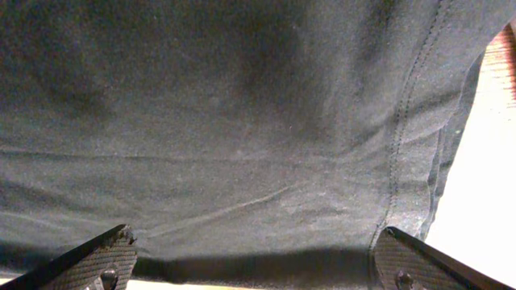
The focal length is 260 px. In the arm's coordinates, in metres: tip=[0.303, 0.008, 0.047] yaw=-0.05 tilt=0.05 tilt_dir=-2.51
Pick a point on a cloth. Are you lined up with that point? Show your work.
Cloth: pixel (242, 121)
Going straight down, the gripper lands at: (259, 173)
Offset right in the picture ≈ -0.007 m
Offset up in the picture ≈ 0.030 m
Picture right, in the arm's axes = (cos(yaw), sin(yaw)) = (cos(-0.05), sin(-0.05)) = (0.999, -0.050)
Picture up, in the arm's axes = (-sin(yaw), cos(yaw)) = (0.050, 0.999)
Move = offset right × picture right + offset up × picture up = -0.007 × (0.999, -0.050) + 0.030 × (0.050, 0.999) = (-0.005, 0.030) m
Target = tip + move = (0.303, 0.008) + (-0.005, 0.030) = (0.298, 0.038) m
Distance to move = √((-0.005)² + 0.030²) = 0.030 m
Lined up (within 0.02 m)? 0.030 ≥ 0.02, so no
